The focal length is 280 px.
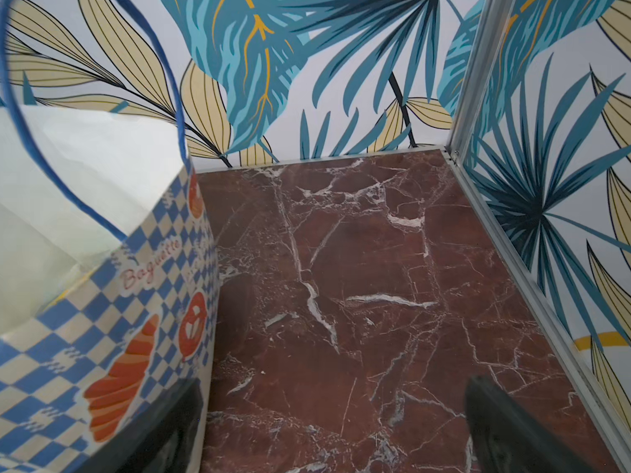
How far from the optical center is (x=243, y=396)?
1.171 feet

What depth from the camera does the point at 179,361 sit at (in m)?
0.237

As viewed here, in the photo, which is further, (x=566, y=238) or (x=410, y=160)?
(x=410, y=160)

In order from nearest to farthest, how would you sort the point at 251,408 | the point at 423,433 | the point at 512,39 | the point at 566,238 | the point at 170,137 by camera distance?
the point at 170,137
the point at 423,433
the point at 251,408
the point at 566,238
the point at 512,39

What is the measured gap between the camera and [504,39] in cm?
46.8

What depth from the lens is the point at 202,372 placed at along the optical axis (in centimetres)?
28.8

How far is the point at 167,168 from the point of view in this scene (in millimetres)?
256

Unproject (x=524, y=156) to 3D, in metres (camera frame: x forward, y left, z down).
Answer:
(0.449, -0.351, -0.125)

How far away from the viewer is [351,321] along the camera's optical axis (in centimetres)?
40.0

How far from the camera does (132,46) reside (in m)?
0.497

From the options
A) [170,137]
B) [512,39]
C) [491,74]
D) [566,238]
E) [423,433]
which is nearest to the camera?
[170,137]

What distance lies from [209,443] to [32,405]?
0.232 metres

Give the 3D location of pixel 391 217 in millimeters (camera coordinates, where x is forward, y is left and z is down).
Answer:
(510, -140, -33)

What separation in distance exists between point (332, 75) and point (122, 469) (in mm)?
592

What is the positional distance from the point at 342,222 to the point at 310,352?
0.732ft

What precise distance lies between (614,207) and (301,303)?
40.9 centimetres

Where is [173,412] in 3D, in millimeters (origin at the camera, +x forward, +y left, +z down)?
(84, 40, 47)

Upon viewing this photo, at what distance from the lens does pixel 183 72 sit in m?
0.530

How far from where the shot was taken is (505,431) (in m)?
0.075

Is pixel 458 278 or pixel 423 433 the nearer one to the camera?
pixel 423 433

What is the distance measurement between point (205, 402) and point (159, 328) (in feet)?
0.524

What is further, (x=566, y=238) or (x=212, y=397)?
(x=566, y=238)

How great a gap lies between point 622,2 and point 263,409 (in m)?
0.583
